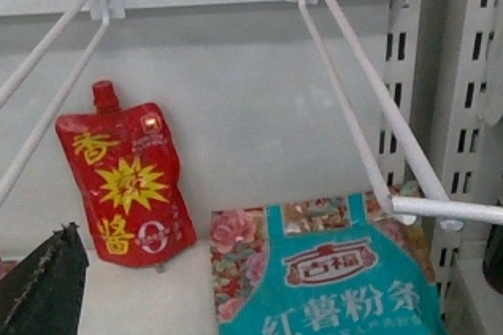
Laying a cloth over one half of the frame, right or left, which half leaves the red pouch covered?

Left

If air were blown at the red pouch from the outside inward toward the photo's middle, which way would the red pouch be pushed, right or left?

Right

